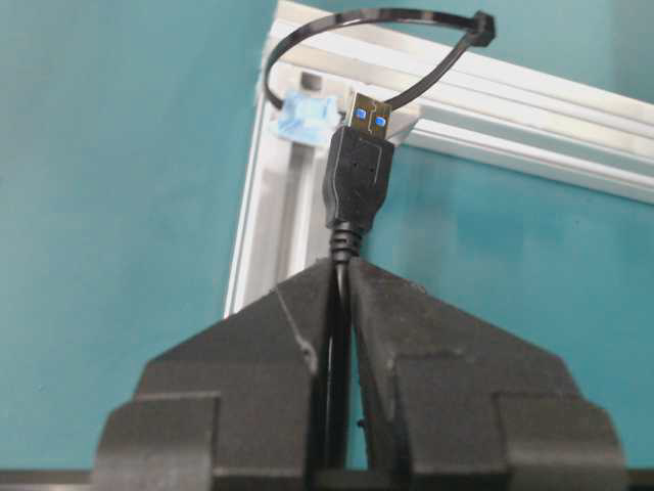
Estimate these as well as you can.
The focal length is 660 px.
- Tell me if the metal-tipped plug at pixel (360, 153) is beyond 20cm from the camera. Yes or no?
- no
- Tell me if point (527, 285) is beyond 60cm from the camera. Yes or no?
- no
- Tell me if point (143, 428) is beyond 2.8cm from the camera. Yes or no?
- yes
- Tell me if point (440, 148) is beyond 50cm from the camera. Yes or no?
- no
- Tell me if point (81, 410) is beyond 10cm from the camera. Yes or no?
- yes
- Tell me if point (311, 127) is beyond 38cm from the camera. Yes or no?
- no
